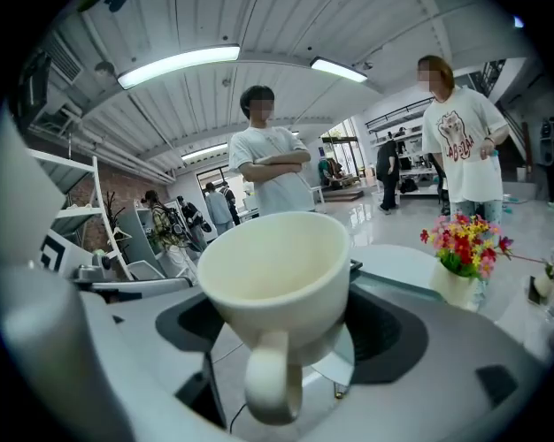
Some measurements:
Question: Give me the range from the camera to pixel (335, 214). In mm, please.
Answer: Looks like 2926 mm.

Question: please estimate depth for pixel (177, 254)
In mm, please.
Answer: Roughly 1824 mm.

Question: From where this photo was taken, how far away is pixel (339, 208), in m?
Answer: Estimated at 3.268 m.

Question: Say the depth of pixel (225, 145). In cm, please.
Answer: Maybe 287.1 cm.

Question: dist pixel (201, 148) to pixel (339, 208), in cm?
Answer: Around 397.9 cm, point to point.

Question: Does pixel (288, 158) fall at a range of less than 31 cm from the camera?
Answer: No.

